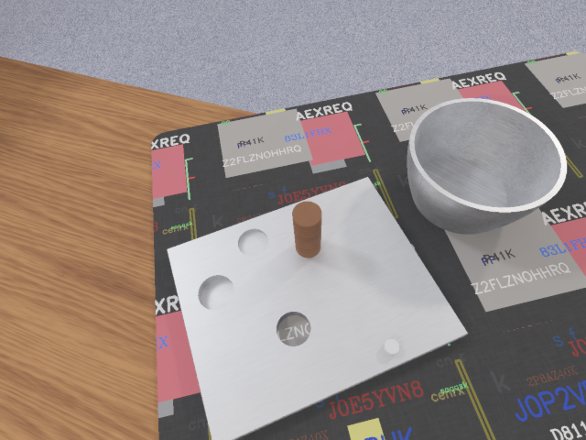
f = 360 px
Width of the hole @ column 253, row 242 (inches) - 1.2 inches
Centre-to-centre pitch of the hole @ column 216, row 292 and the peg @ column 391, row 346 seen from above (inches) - 6.1 inches
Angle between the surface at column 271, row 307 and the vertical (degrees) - 90 degrees
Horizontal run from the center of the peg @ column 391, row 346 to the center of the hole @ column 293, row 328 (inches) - 3.1 inches
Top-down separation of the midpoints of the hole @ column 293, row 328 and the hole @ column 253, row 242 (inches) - 3.6 inches
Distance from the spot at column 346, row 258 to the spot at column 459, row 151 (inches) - 7.0 inches
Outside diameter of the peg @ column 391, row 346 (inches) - 0.5 inches
